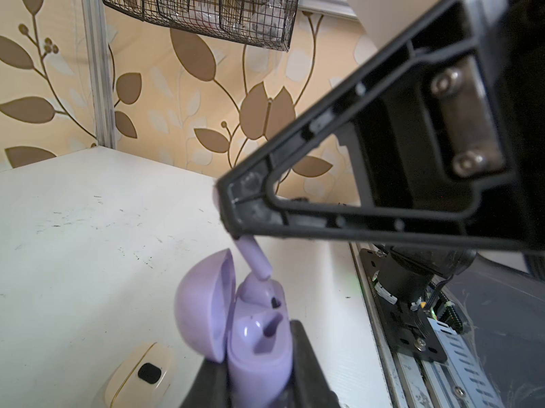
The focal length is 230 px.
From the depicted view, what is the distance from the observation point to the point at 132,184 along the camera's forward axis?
0.479m

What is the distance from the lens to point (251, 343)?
76 millimetres

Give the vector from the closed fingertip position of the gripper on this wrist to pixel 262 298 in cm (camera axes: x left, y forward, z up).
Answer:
(-0.1, -0.4, 1.5)

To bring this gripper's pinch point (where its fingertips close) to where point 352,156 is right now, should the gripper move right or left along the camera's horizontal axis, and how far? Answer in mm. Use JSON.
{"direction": "right", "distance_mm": 37}

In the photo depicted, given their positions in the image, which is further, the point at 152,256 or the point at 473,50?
the point at 152,256

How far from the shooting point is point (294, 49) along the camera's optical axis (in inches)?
20.92

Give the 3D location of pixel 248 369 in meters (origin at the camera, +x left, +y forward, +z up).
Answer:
(0.007, 0.064, -0.043)

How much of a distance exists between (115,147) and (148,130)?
131mm

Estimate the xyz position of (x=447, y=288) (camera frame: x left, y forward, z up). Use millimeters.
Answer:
(-307, 420, -139)

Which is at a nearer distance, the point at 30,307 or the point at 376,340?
the point at 30,307

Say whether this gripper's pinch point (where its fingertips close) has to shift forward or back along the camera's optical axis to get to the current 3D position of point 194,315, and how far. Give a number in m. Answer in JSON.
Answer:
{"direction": "back", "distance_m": 0.025}

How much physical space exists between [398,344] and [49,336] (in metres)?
0.380

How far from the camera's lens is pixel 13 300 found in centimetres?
22.7

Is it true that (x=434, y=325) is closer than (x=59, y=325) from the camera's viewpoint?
No

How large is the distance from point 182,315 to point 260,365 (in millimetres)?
28

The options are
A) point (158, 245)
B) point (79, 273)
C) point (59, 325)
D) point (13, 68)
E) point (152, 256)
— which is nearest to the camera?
point (59, 325)

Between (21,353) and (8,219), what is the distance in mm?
234

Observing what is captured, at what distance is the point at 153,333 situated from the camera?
0.236m

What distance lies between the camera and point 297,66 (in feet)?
1.784

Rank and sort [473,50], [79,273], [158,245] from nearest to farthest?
1. [473,50]
2. [79,273]
3. [158,245]

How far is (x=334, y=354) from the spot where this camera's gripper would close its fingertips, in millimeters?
219

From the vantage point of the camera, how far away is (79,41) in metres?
0.528

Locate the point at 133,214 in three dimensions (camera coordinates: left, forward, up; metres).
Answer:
(0.248, 0.393, -0.018)

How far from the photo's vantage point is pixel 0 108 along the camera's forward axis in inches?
16.13

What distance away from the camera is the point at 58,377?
185mm

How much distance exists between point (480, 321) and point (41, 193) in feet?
2.467

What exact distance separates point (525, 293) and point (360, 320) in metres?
0.394
